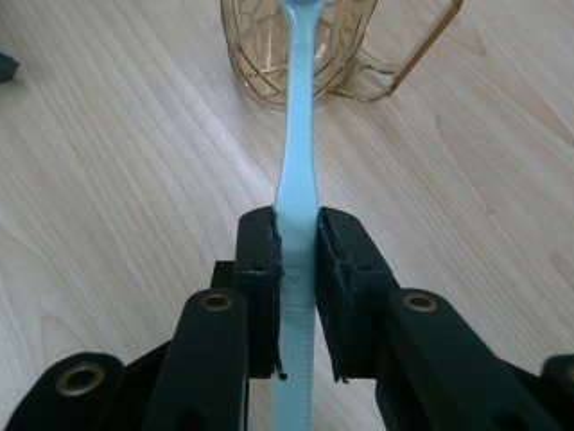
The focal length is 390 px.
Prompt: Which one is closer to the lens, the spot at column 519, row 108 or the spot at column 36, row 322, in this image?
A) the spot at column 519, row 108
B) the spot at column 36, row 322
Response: B

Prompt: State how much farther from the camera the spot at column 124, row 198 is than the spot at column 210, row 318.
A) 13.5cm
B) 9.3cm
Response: A

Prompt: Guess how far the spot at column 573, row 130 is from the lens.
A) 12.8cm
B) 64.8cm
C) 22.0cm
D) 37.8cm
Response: C

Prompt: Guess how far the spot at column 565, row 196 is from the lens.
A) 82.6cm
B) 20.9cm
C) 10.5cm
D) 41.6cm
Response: B

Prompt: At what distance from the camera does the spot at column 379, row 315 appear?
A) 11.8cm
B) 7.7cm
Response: B

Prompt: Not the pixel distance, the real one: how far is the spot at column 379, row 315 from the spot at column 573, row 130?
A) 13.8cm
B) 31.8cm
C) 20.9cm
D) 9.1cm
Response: C

